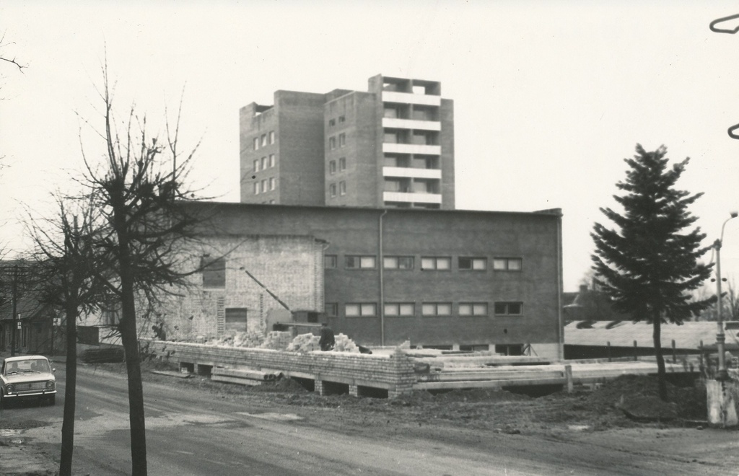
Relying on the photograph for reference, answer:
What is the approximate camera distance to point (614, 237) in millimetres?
24531

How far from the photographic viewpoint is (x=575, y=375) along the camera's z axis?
2595cm

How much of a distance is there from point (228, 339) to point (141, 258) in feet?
92.4

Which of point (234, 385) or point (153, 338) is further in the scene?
point (153, 338)

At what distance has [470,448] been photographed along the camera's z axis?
15.7 m

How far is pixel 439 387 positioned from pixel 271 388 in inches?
286

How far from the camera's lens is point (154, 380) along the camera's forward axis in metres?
33.0

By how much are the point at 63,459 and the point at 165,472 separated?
6.22ft

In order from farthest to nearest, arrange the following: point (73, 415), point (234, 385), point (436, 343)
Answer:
point (436, 343) > point (234, 385) > point (73, 415)

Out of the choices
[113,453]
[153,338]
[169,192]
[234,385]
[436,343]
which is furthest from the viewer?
[436,343]

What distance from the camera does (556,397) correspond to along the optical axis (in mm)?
24469

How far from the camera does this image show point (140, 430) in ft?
32.4

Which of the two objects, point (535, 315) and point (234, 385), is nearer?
point (234, 385)

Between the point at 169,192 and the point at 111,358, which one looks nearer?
the point at 169,192

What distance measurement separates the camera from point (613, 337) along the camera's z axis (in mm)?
54469

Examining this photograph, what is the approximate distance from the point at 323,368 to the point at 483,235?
26.5 metres

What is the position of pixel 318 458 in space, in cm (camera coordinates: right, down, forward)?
(-94, 407, 1450)

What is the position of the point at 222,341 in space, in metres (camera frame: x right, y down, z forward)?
(-7.04, 4.96, 37.59)

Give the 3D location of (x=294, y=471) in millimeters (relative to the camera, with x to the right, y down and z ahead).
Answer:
(-1279, 3961, 13312)

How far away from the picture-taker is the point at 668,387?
86.0 feet

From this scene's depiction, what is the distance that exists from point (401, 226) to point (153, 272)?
39029 mm

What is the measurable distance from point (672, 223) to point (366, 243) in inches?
1017

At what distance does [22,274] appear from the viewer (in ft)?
47.0
